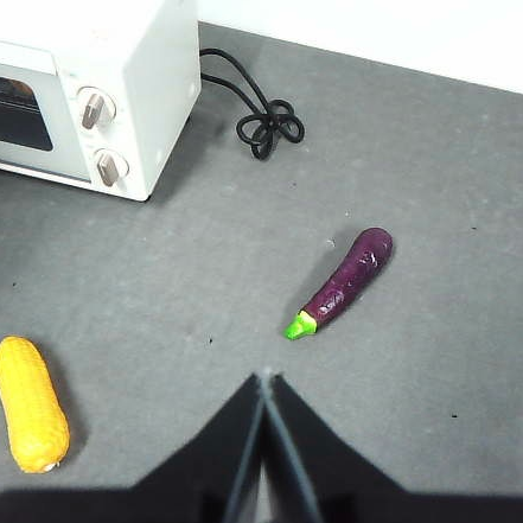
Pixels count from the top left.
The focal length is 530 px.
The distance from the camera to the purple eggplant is 54.8 cm.
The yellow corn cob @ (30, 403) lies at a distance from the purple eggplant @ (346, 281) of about 31.4 cm.
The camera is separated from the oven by 45.6 cm.
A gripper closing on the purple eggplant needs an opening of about 3.3 cm.
